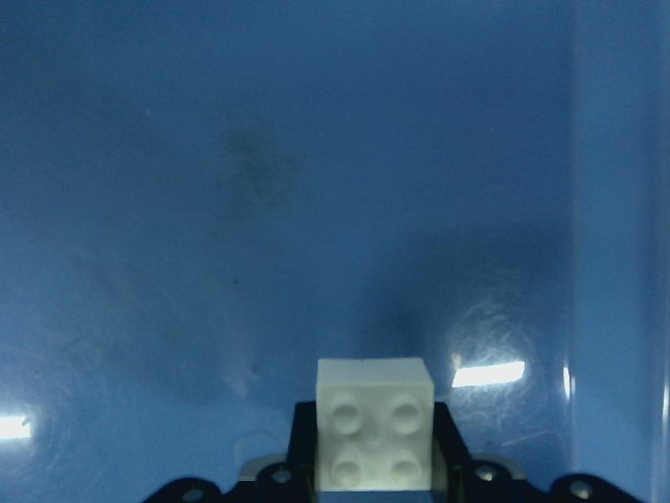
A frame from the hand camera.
**Question:** what depth is the point at x=608, y=487 at
**Answer:** Approx. 105 millimeters

**Question:** How far into the scene is the point at x=45, y=221, counting from the camera?
**Answer:** Approx. 154 millimeters

**Question:** So how far away from us is the point at x=150, y=225 in this picture?
**Answer:** Approx. 156 millimeters

